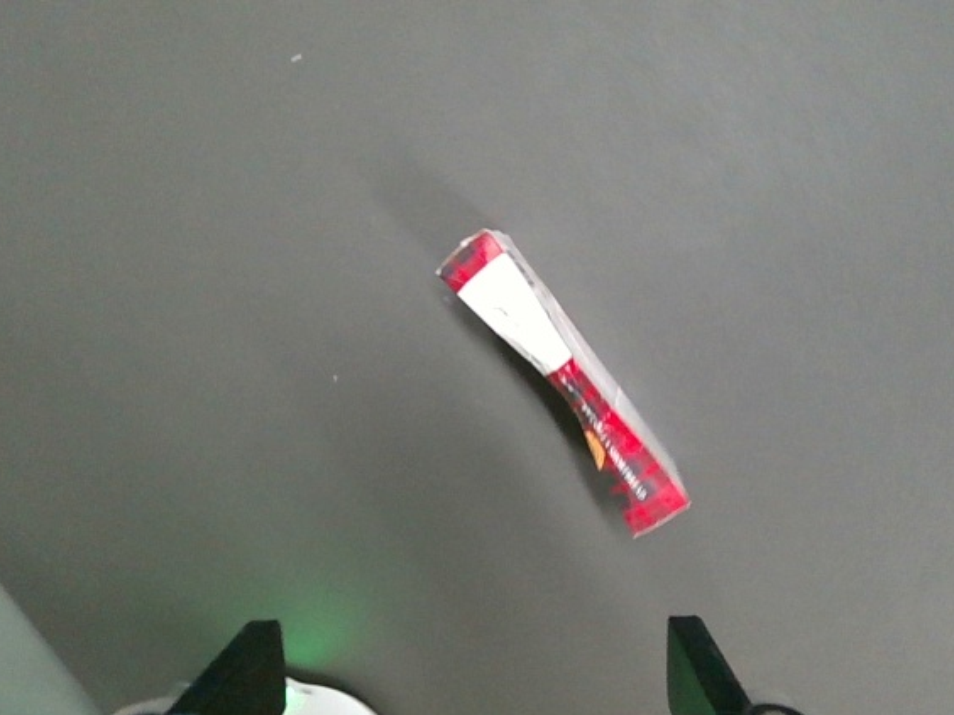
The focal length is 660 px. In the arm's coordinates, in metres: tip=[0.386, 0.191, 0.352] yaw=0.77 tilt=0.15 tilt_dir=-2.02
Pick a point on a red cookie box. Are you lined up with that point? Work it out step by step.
Red cookie box: pixel (565, 381)
Going straight down, the gripper lands at: (562, 384)
Error right in the image ≈ 0.009 m
Error up in the image ≈ 0.021 m
Image right, in the arm's axes = (cos(yaw), sin(yaw)) = (cos(0.77), sin(0.77)) = (0.718, 0.696)
Image up, in the arm's axes = (-sin(yaw), cos(yaw)) = (-0.696, 0.718)
Move = error right × image right + error up × image up = 0.009 × (0.718, 0.696) + 0.021 × (-0.696, 0.718) = (-0.008, 0.021) m
Target = tip + move = (0.386, 0.191) + (-0.008, 0.021) = (0.378, 0.212) m
Length of the move = √((-0.008)² + 0.021²) = 0.022 m
Lined up (within 0.02 m)? 0.022 ≥ 0.02, so no
